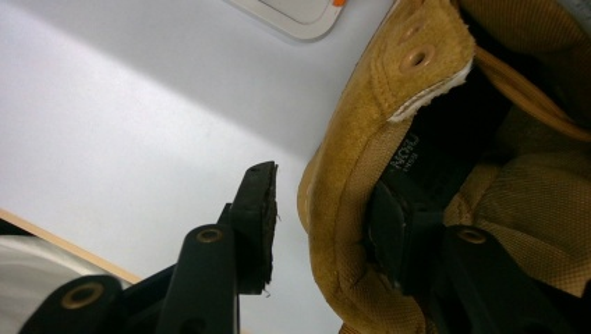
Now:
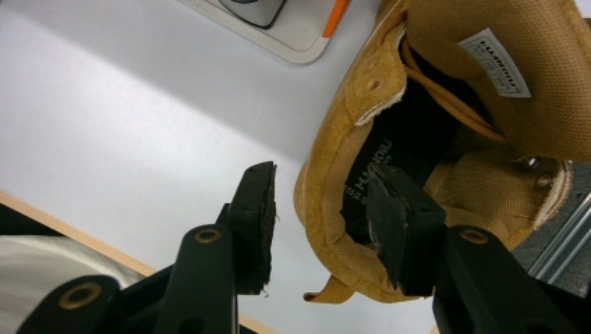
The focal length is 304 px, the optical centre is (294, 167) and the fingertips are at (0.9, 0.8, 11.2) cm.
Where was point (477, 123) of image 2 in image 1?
[552, 115]
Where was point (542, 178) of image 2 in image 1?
out of view
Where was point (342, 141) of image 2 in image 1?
[366, 144]
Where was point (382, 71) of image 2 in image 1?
[431, 37]
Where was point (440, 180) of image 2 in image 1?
[482, 185]
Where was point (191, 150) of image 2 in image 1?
[177, 145]
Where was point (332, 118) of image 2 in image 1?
[351, 110]
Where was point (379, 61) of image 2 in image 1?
[424, 24]
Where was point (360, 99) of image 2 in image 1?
[396, 81]
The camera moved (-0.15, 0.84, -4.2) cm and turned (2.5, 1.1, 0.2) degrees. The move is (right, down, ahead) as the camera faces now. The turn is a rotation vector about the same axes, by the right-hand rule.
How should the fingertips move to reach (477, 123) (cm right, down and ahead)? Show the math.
In image 1: (552, 115)
Lens distortion: small
Corrected for the turn = (552, 115) rotated by (-2.5, -1.1, -0.2) degrees = (540, 128)
Parallax in x = 540 - 477 = 63 px
Pixels from centre = 540 - 294 = 246 px
Depth = (focal length · move right - pixels from centre · move ahead) / parallax = (304 · (-0.15) - 246 · (-4.2)) / 63 = (-45.6 - (-1033.2)) / 63 = 987.6 / 63 = 15.7 cm
Right of the camera = (x - centre x) · depth / focal length = (477 - 294) · 15.7 / 304 = 9.5 cm
Down from the camera = (y - centre y) · depth / focal length = (123 - 167) · 15.7 / 304 = -2.3 cm
Offset = (right, down, depth) - fingertips = (9.5, -2.3, 15.7) - (0.9, 0.8, 11.2) = (8.6, -3.1, 4.5) cm
Between the fingers? no
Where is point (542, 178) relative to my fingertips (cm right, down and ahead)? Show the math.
In image 1: out of view, so can't triangulate
Depth by eye ≈ 12.4 cm
Right of the camera ≈ 10.3 cm
Down from the camera ≈ 0.5 cm
Offset = (right, down, depth) - fingertips = (10.3, 0.5, 12.4) - (0.9, 0.8, 11.2) = (9.4, -0.3, 1.2) cm
Between the fingers? no
